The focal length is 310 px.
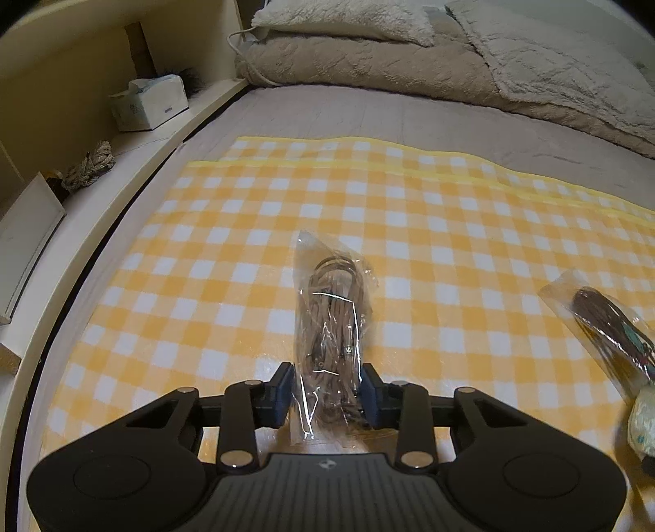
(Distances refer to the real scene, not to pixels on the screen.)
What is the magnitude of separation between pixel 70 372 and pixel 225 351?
0.462 ft

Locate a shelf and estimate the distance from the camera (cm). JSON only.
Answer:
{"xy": [106, 179], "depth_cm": 31.3}

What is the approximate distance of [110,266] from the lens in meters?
0.24

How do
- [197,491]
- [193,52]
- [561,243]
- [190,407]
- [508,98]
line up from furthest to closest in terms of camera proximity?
1. [193,52]
2. [508,98]
3. [561,243]
4. [190,407]
5. [197,491]

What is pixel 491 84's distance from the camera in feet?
1.40

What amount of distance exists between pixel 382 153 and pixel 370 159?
0.86 inches

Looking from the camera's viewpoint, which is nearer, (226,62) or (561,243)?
(561,243)

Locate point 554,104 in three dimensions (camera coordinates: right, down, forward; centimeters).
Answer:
(48.3, -41.1, 41.1)

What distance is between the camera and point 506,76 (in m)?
0.41

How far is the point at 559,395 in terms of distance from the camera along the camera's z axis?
0.17 m

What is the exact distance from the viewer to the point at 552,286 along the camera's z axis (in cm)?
22.0

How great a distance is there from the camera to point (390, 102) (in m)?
0.45

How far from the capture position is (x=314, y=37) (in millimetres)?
453

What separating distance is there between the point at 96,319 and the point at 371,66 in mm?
592

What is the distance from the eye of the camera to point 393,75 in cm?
45.4

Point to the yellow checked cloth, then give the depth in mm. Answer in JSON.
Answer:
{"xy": [430, 229], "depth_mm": 258}

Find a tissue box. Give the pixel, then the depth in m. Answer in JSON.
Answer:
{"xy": [147, 102], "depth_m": 0.360}

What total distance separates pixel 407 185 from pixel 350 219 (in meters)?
0.08

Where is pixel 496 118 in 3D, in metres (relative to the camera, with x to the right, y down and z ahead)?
(0.317, -0.336, 0.432)

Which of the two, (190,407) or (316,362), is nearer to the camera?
(190,407)
